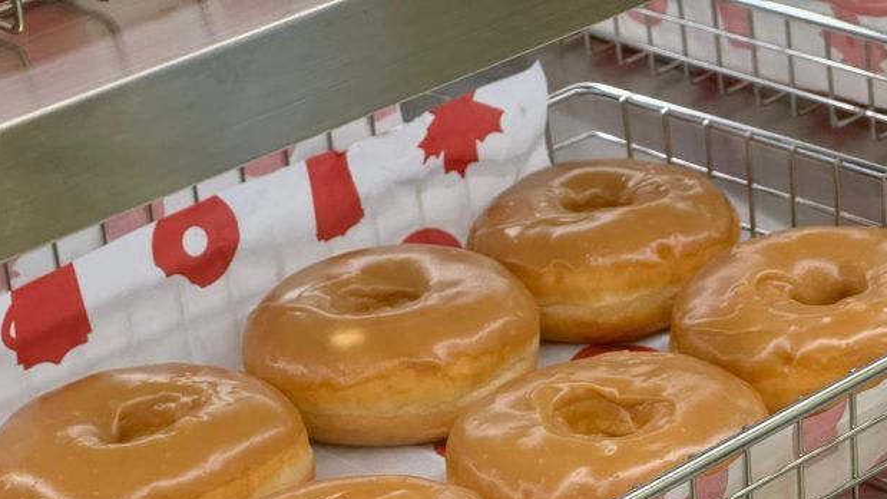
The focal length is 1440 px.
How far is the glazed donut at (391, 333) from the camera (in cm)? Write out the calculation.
Edge pixels: (241, 344), (540, 344)
True size ≈ 9.3 cm
Size in the image = 540 - 241 = 299 px
Depth = focal length × true size / size in the image = 1440 × 9.3 / 299 = 44.8 cm
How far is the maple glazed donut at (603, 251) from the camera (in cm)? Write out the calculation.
Edge pixels: (466, 243), (737, 243)
True size ≈ 9.0 cm
Size in the image = 737 - 466 = 271 px
Depth = focal length × true size / size in the image = 1440 × 9.0 / 271 = 47.8 cm
